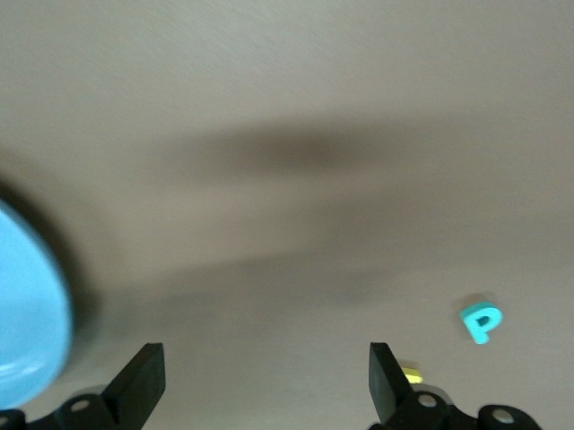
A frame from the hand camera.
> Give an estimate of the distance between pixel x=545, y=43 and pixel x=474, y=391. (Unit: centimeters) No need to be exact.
26cm.
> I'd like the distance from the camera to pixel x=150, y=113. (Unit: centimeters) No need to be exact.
20cm.
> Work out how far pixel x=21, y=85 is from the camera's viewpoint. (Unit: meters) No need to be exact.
0.19m.
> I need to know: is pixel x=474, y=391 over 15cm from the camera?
Yep.
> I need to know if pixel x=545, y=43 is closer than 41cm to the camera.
Yep.
